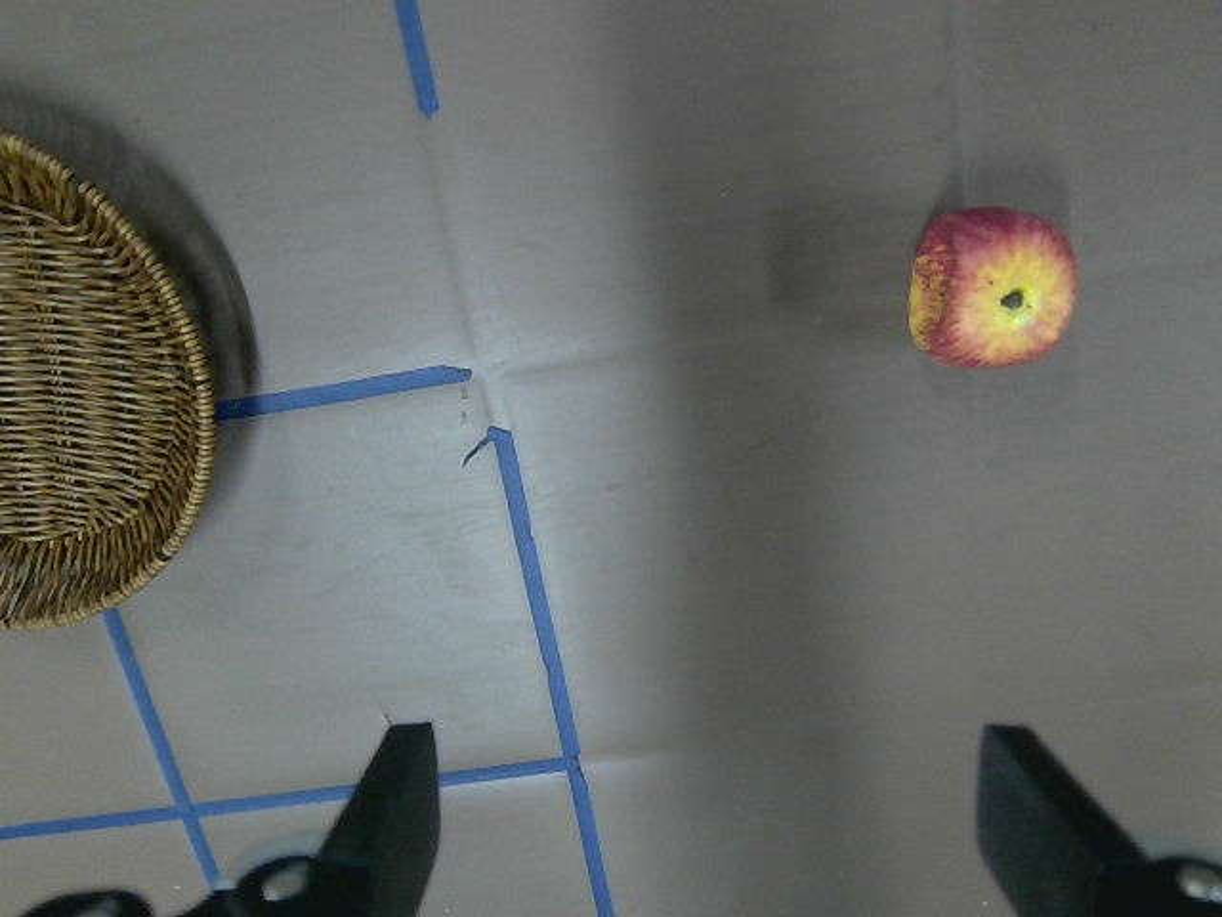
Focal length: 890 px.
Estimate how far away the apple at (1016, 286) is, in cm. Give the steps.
Physical span ≈ 6.9 cm
Edge pixels: (911, 286), (1075, 286)
Span in pixels = 1075 - 911 = 164 px
Depth = focal length · physical span / span in pixels = 890 · 6.9 / 164 = 37.4 cm
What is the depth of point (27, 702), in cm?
51.4
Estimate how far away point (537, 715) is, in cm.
51.0
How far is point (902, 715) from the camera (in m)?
0.51
